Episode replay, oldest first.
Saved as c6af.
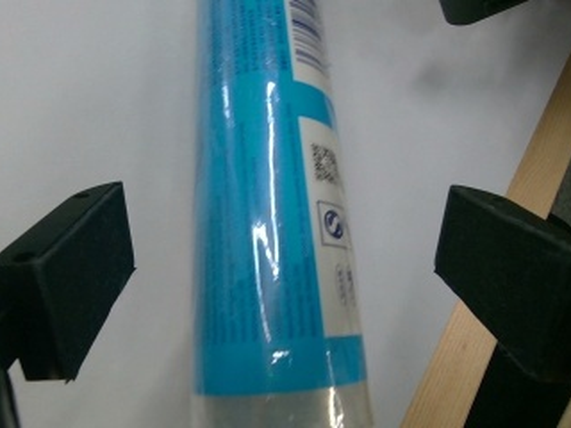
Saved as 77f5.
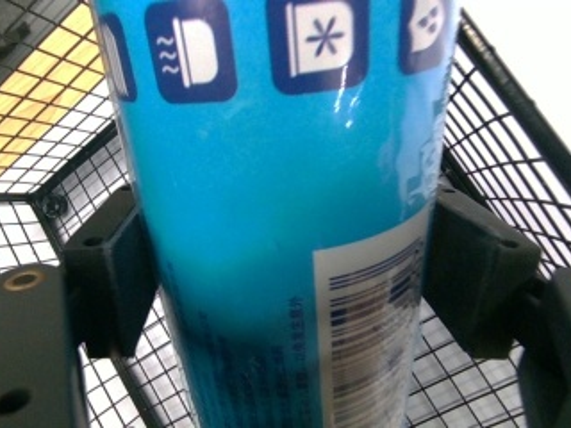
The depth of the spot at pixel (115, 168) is 21.2 cm.
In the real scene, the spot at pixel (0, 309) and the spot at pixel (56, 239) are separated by 18.7 cm, point to point.
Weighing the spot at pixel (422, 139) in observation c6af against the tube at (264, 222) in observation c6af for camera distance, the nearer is the tube at (264, 222) in observation c6af.
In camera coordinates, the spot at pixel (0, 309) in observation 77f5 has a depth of 6.0 cm.
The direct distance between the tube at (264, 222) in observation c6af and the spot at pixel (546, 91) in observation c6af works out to 21.2 cm.
